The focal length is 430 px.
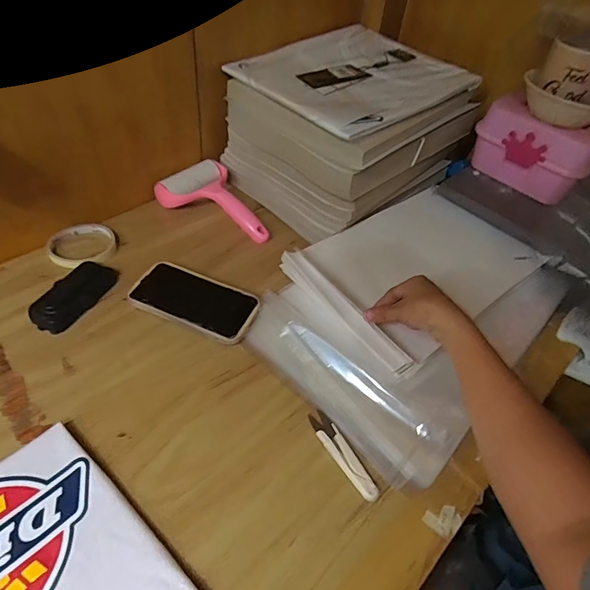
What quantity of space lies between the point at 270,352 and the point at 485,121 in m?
0.50

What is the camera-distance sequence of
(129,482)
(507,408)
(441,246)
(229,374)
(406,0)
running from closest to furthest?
(507,408), (129,482), (229,374), (441,246), (406,0)

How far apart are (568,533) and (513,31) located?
0.75 meters

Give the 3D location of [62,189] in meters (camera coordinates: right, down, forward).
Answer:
(-0.318, -0.144, 0.591)

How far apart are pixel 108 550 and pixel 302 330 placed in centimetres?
29.1

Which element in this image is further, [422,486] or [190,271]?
[190,271]

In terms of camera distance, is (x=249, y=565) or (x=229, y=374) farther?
(x=229, y=374)

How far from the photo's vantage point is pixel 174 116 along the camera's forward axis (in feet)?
2.13

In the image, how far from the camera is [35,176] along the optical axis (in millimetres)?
558

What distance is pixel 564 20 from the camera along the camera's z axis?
606 millimetres

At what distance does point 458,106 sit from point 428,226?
0.21m

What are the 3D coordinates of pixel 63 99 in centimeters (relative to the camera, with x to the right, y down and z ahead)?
(-28.6, -24.1, 53.6)

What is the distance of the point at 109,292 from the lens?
1.858 feet

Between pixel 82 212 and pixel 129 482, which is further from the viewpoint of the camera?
pixel 82 212

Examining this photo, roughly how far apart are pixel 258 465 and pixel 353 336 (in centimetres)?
18.5

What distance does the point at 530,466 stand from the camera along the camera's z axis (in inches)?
13.09

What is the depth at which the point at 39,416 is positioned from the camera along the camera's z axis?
0.44 meters

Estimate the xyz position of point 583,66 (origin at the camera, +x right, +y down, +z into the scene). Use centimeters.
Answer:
(37.6, -29.8, 56.6)

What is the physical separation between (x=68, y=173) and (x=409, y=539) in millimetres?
597

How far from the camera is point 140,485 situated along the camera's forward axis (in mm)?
410

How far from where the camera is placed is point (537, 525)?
12.55 inches

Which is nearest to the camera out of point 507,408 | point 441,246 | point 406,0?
point 507,408

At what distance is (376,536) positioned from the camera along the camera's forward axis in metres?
0.40
